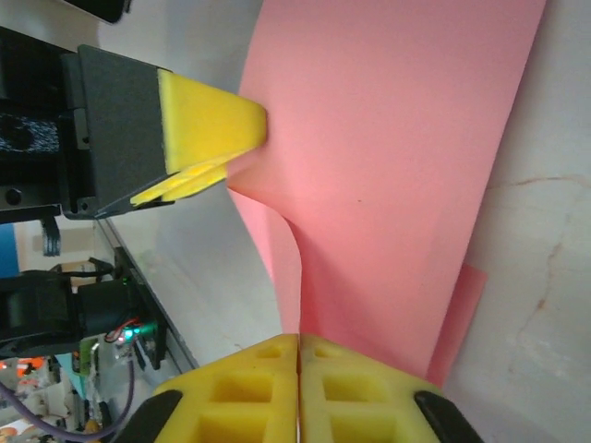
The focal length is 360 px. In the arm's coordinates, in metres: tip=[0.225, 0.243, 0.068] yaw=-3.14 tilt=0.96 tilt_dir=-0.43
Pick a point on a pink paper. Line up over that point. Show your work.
Pink paper: at (386, 96)
Going straight down, the gripper lands at: (413, 310)
Gap right in the image ~ -0.015 m
Gap up in the image ~ 0.074 m
Image right, in the arm's axes = (cos(yaw), sin(yaw)) = (cos(-3.14), sin(-3.14)) = (-1.000, -0.002)
Image up, in the arm's axes = (-sin(yaw), cos(yaw)) = (0.002, -1.000)
Move = gap right * image right + gap up * image up = -0.015 * (-1.000, -0.002) + 0.074 * (0.002, -1.000) = (0.015, -0.074) m
New position = tip + move = (0.225, 0.243) + (0.015, -0.074) = (0.240, 0.169) m
Distance to move = sqrt(0.015**2 + (-0.074)**2) = 0.076 m
Lined up already (within 0.02 m)? 0.076 >= 0.02, so no
